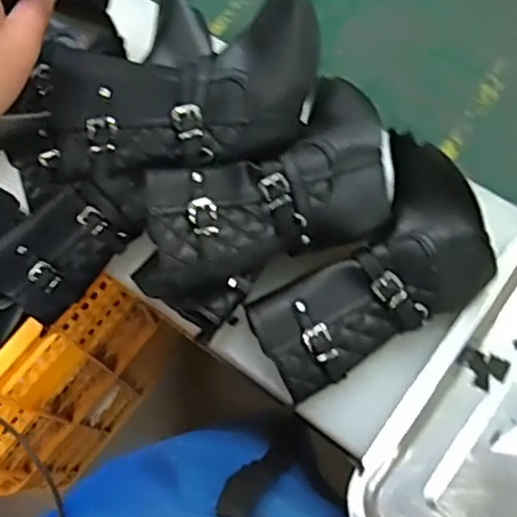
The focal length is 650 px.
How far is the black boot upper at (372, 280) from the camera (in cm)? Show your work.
Edges: (464, 176), (287, 391)
Physical span ≈ 20.9 cm
Span in pixels = √((464 - 287)² + (391 - 176)²) = 278 px
Distance from the camera = focal length · physical span / span in pixels = 650 · 20.9 / 278 = 48.9 cm
